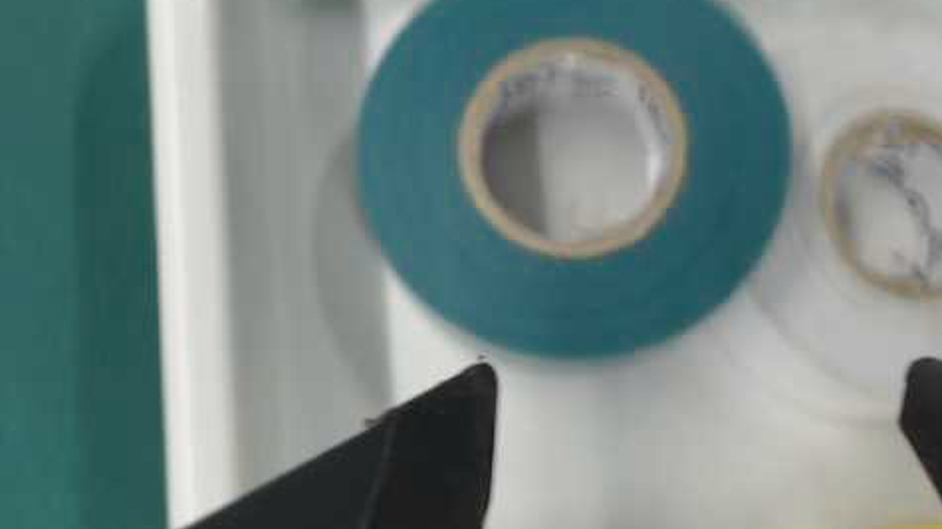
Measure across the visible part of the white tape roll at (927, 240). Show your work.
Actual size ≈ 8.1 cm
Edge pixels: (887, 414), (924, 20)
Size in pixels = √((924 − 887)² + (414 − 20)²) = 396 px
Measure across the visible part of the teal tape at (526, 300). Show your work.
Actual size ≈ 7.6 cm
Edge pixels: (359, 154), (790, 154)
Size in pixels = 790 − 359 = 431 px
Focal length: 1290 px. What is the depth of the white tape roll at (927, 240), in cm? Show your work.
Distance from the camera = focal length × actual size / size in pixels = 1290 × 8.1 / 396 = 26.4 cm
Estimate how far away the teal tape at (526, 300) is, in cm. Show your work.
Distance from the camera = focal length × actual size / size in pixels = 1290 × 7.6 / 431 = 22.7 cm
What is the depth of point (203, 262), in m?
0.18
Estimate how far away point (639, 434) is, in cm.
24.0
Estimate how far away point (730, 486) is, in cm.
24.2
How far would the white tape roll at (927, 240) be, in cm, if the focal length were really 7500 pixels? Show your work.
Distance from the camera = focal length × actual size / size in pixels = 7500 × 8.1 / 396 = 153.4 cm
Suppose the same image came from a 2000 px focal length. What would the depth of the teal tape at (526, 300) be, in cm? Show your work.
Distance from the camera = focal length × actual size / size in pixels = 2000 × 7.6 / 431 = 35.3 cm
